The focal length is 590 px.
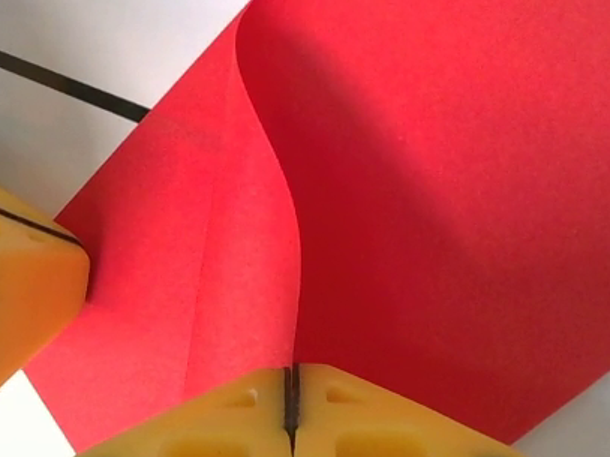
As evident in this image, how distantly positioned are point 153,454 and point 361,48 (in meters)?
0.080

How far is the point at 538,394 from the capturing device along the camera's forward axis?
0.346 ft

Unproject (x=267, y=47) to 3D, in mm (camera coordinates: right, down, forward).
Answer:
(-8, -37, 118)

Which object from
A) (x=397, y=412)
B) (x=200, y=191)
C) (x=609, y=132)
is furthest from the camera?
(x=200, y=191)

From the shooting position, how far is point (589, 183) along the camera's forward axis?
102 millimetres

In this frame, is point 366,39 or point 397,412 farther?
point 366,39

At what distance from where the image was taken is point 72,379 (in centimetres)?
13.7

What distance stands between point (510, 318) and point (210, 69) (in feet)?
0.253

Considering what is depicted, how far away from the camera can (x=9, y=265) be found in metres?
0.102

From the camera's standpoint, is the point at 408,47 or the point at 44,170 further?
the point at 44,170

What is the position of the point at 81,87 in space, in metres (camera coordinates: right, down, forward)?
(-0.053, -0.033, 0.135)

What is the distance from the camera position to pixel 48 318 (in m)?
0.119

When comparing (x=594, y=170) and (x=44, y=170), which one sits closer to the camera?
(x=594, y=170)

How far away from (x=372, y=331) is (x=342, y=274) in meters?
0.012

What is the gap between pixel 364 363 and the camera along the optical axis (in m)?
0.113

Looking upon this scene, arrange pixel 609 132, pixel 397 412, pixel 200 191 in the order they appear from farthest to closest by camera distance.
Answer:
pixel 200 191, pixel 609 132, pixel 397 412

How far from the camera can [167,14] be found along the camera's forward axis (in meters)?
0.128

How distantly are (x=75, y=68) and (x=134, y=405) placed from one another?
0.258 feet

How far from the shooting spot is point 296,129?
0.381ft

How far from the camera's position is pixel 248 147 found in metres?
0.114

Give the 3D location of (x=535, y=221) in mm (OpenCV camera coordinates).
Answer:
(40, -1, 105)
